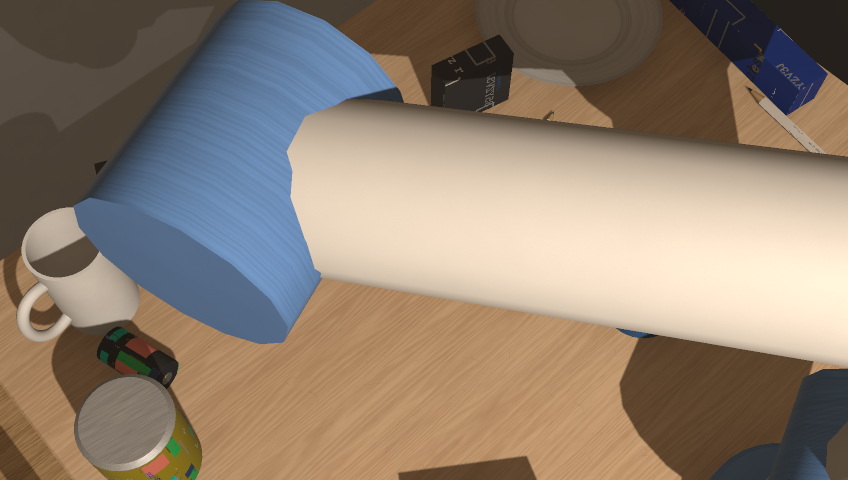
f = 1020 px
Measured from the camera, the battery at (136, 357) is 85 centimeters away.
From the lens, the mug at (79, 294) is about 82 centimeters away.
In this image, the depth of pixel (458, 354) is roughly 89 centimeters.
Along the camera's viewing axis, pixel (542, 12) is 106 centimeters out.
